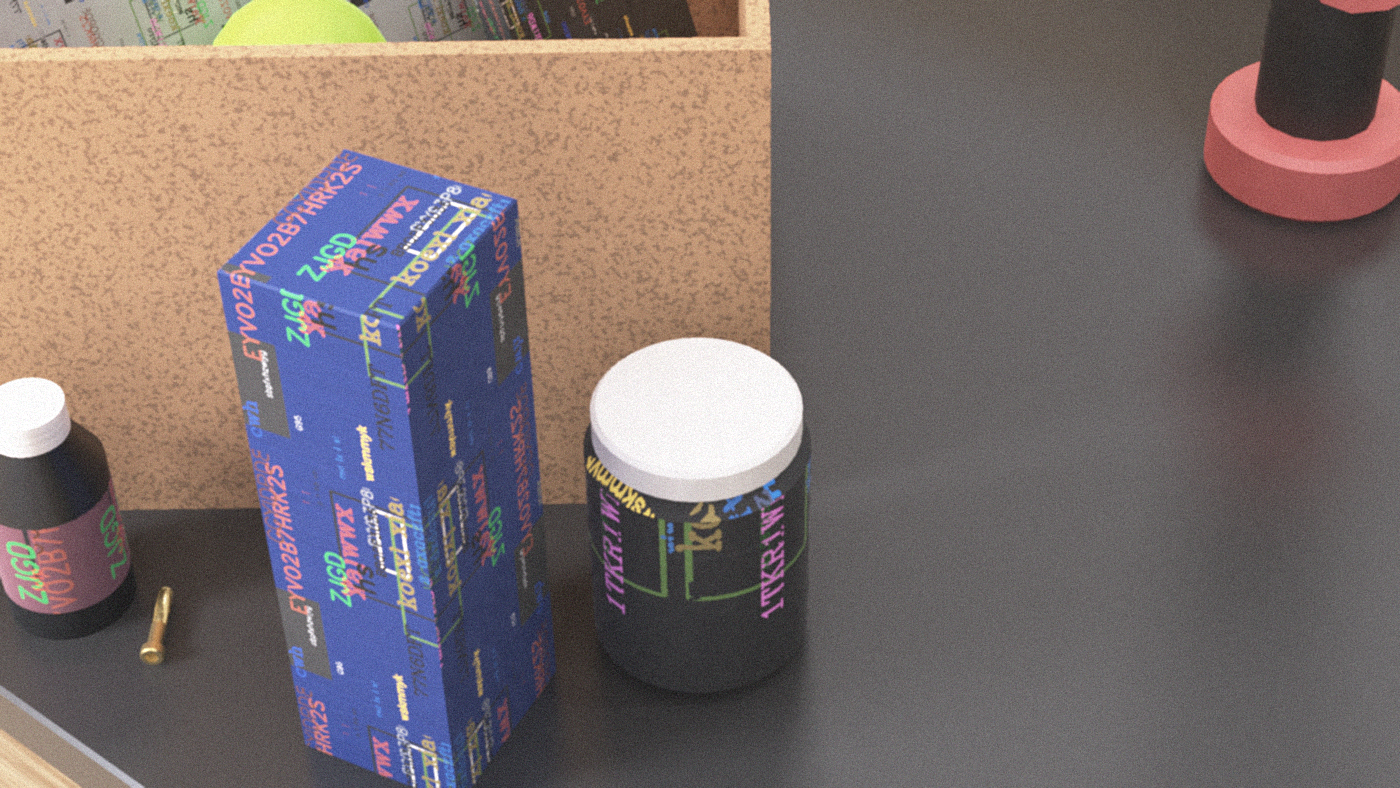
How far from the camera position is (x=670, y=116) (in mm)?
875

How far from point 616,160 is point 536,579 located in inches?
6.15

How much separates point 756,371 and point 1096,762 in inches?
7.52

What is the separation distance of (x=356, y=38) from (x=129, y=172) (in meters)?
0.111

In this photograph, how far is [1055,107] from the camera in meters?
1.213

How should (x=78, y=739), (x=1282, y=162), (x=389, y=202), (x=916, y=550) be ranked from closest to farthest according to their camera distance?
(x=389, y=202), (x=78, y=739), (x=916, y=550), (x=1282, y=162)

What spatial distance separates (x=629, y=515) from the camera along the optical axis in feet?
2.834

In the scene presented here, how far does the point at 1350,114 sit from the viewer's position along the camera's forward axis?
111.8cm

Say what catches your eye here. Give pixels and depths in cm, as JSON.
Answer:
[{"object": "box", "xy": [397, 464], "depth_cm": 77.5}, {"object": "bolt", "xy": [158, 629], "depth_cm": 94.1}]

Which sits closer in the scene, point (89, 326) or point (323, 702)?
point (323, 702)

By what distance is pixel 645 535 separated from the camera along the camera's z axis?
2.840ft

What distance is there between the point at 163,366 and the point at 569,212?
0.586 feet

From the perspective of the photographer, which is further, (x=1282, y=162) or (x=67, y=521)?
(x=1282, y=162)

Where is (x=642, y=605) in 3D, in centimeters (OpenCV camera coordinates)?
(-2.1, 7.8, 89.1)

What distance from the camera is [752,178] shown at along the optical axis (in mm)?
893

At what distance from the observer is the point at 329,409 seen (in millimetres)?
774

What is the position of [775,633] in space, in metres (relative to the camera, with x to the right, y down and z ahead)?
(0.028, 0.090, 0.909)

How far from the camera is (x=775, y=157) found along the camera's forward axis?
3.885ft
